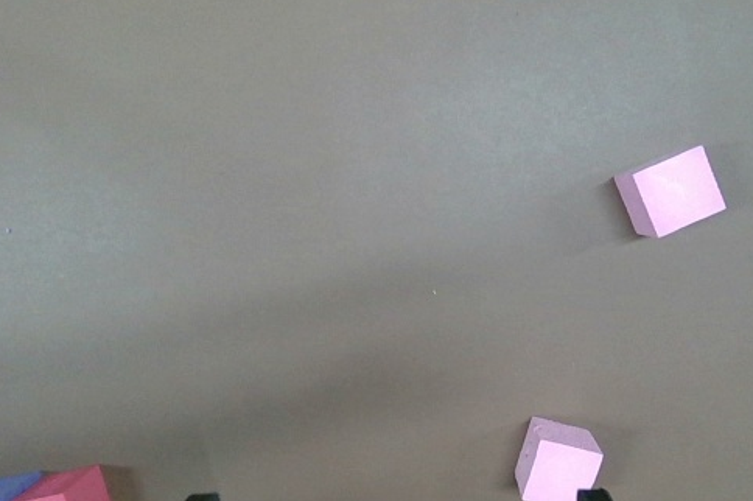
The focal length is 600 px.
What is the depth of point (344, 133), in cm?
56.1
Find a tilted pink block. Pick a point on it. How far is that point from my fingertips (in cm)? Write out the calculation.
Where the fingertips would meet: pixel (400, 498), depth ≈ 16.4 cm
Tilted pink block: pixel (557, 465), depth ≈ 54.2 cm
Forward = object depth - fingertip depth = 54.2 - 16.4 = 37.8 cm
Right of the fingertips ≈ 11.6 cm
Down from the fingertips ≈ 10.8 cm
Total distance = √(forward² + right² + down²) = √(37.8² + 11.6² + 10.8²) = 41.0 cm
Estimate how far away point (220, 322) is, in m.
0.589
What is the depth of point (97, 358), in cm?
59.7
